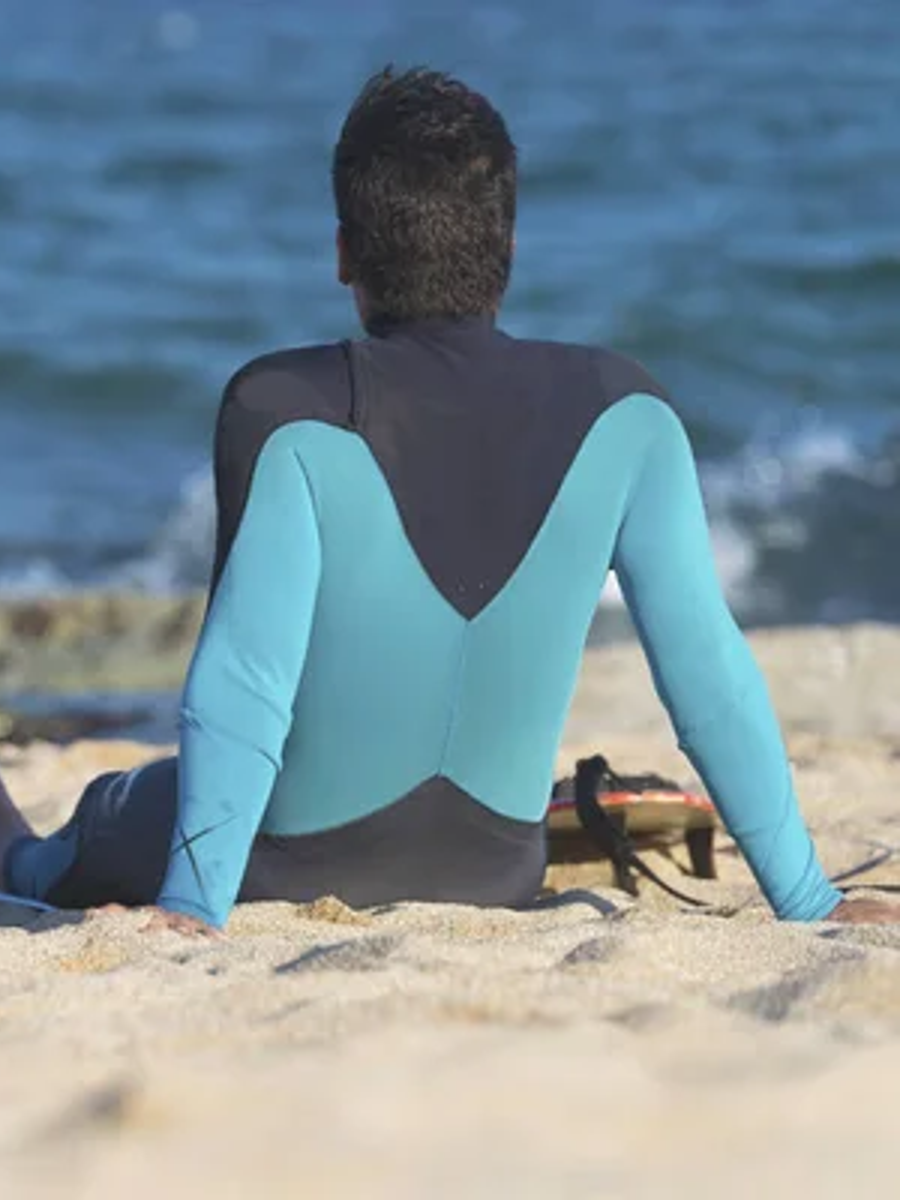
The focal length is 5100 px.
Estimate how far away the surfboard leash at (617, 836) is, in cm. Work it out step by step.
Edge pixels: (580, 758), (689, 906)
Physical size: about 31.0 cm
Size in the image = sqrt((689 - 580)^2 + (906 - 758)^2) = 184 px
Depth = focal length * physical size / size in the image = 5100 * 31.0 / 184 = 859.2 cm
